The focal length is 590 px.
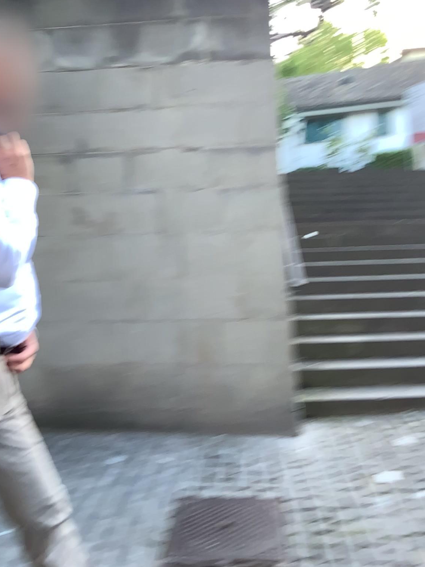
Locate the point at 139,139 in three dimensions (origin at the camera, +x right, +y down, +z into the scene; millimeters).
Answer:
(-495, -975, 3961)

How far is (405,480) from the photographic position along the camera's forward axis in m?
3.19

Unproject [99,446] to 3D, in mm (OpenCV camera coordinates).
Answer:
(-684, 993, 3649)

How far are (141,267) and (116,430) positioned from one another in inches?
43.1

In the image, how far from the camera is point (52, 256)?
405 cm

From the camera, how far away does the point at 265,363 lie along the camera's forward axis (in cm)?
393

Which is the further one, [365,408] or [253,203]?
[365,408]

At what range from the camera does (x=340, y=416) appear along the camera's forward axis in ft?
13.9

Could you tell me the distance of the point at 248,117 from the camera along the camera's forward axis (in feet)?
12.8

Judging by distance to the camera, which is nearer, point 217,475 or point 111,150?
point 217,475

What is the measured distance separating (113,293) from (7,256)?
270 cm

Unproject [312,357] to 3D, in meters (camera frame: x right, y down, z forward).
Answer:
(0.81, 0.60, 4.88)

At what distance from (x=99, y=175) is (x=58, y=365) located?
1332 mm

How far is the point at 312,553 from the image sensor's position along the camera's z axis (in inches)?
98.7

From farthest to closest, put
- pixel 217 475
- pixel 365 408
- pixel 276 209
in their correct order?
pixel 365 408 > pixel 276 209 > pixel 217 475

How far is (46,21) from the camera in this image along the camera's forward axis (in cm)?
398

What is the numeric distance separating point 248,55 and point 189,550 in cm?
299

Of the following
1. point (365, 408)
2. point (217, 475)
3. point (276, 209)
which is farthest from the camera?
point (365, 408)

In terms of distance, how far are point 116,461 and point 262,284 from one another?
142 centimetres

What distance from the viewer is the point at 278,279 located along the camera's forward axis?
3918 millimetres

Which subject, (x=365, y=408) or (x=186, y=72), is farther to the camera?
(x=365, y=408)

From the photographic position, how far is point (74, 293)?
4.04m

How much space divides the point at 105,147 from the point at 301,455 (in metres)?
2.34
